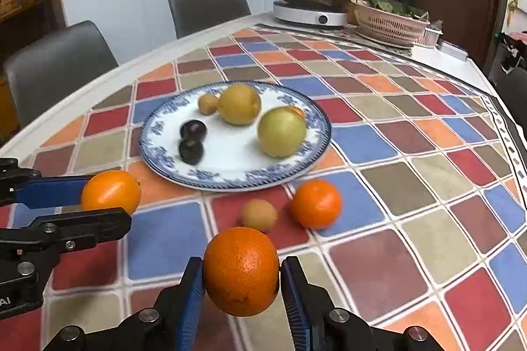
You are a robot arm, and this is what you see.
The span of the tangerine near (x=240, y=270) from edge to edge is 0.032 meters.
Between the plate near (x=233, y=165) and the small tan fruit near (x=208, y=102), the more distant from the lens is the small tan fruit.
Between the small yellow fruit near (x=259, y=215) and the tangerine near (x=240, y=270), the lens is nearest to the tangerine.
